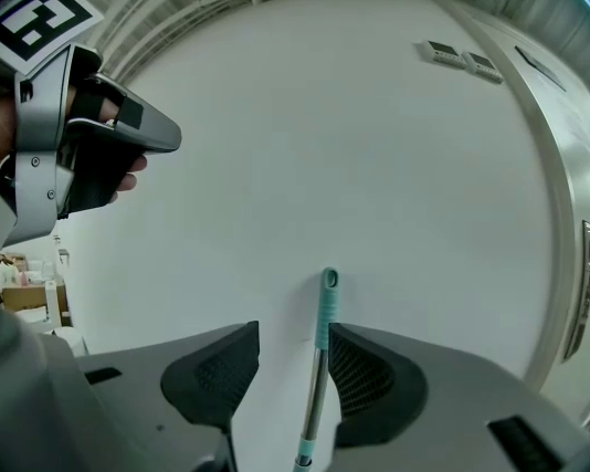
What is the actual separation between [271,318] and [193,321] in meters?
0.147

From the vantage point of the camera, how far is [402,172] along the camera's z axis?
0.193 m

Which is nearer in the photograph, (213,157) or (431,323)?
(431,323)

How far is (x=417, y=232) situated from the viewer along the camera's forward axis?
0.183 metres

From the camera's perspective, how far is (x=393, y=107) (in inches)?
7.97

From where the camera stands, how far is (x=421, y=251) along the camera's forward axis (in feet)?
0.589

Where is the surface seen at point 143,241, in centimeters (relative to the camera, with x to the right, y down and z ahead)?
(-34.7, 1.2, 30.0)

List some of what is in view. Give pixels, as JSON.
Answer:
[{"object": "mop", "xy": [317, 377]}]

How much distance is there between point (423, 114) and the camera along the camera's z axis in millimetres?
190

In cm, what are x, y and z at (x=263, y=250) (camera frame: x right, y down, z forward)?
(-4.4, 2.0, 22.7)

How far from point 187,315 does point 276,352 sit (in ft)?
0.558

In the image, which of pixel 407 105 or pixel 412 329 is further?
pixel 407 105

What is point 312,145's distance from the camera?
0.743 ft

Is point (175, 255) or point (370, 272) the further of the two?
point (175, 255)

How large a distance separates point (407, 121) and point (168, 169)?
18.52 inches

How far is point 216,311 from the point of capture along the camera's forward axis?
9.01 inches

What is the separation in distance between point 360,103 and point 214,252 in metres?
0.333

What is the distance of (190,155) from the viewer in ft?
0.953
